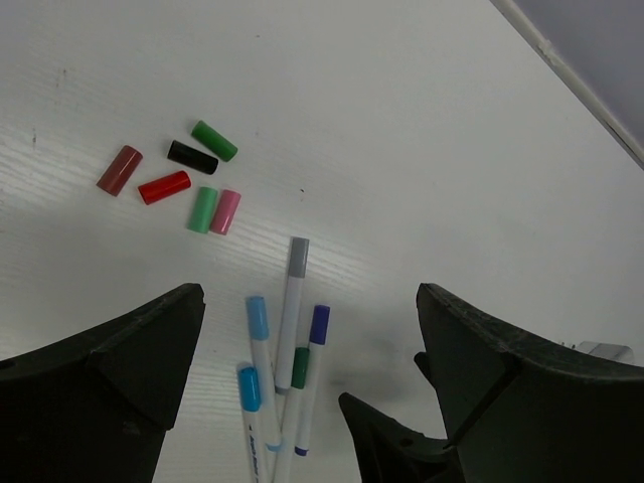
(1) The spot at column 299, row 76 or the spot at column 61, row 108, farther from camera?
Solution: The spot at column 299, row 76.
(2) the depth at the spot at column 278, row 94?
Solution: 28.7 centimeters.
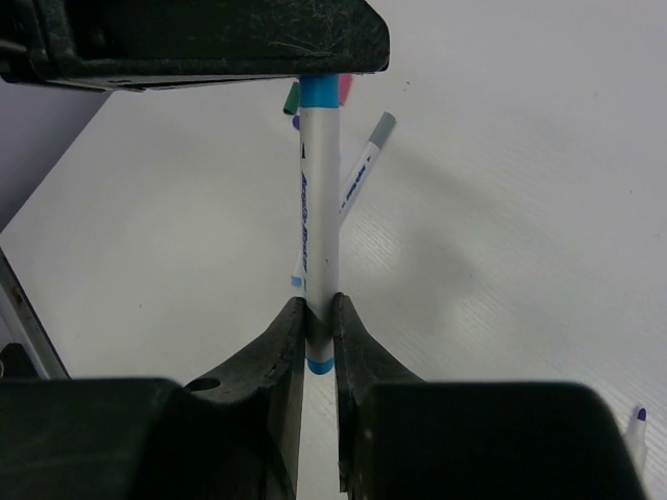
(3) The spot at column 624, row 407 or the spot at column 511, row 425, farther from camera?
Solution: The spot at column 624, row 407.
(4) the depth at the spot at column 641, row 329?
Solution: 25.1 centimeters.
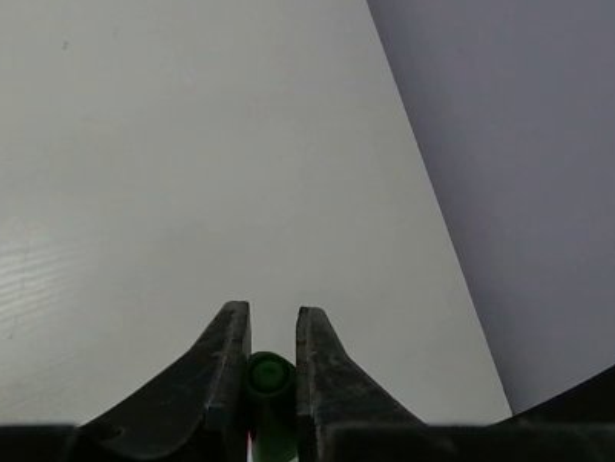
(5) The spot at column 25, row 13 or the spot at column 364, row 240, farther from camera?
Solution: The spot at column 364, row 240.
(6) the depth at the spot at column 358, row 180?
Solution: 61.6 centimeters.
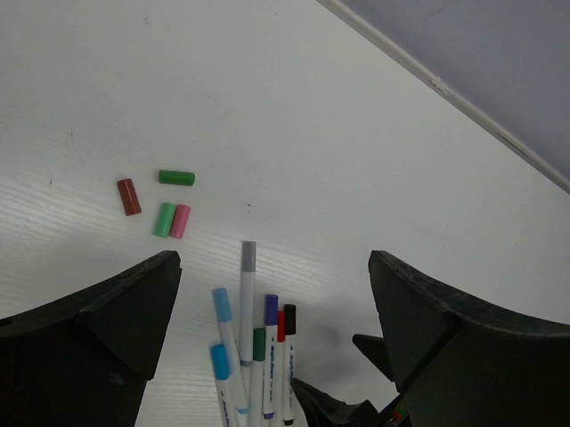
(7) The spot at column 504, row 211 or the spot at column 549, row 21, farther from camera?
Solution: The spot at column 504, row 211.
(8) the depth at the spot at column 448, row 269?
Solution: 51.2 centimeters.
